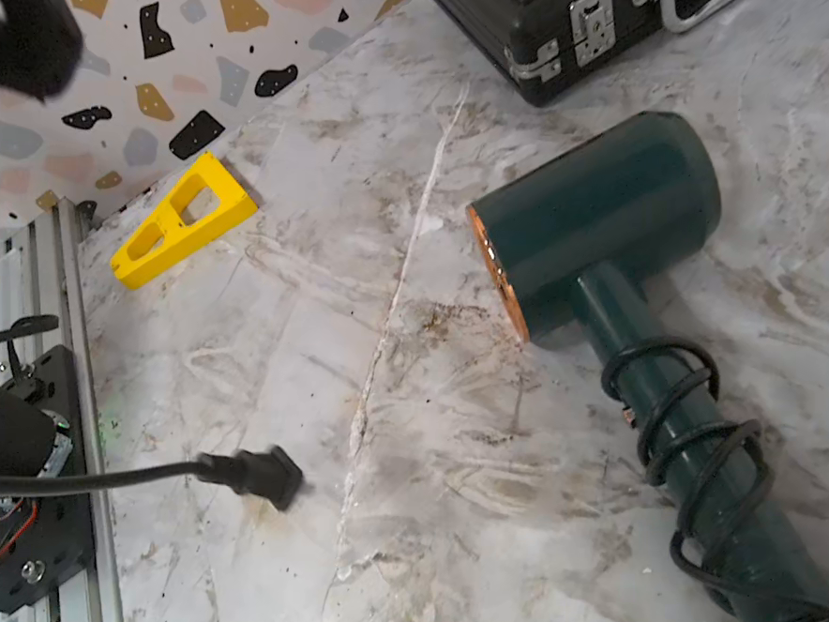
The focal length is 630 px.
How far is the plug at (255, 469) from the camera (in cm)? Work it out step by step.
Actual span: about 5.0 cm
Endpoints: (218, 455), (301, 486)
Span in pixels = sqrt((301 - 218)^2 + (486 - 455)^2) = 89 px
Depth = focal length * actual span / span in pixels = 630 * 5.0 / 89 = 35.4 cm
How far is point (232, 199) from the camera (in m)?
0.511
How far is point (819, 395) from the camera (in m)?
0.287
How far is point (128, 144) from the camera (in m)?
0.646
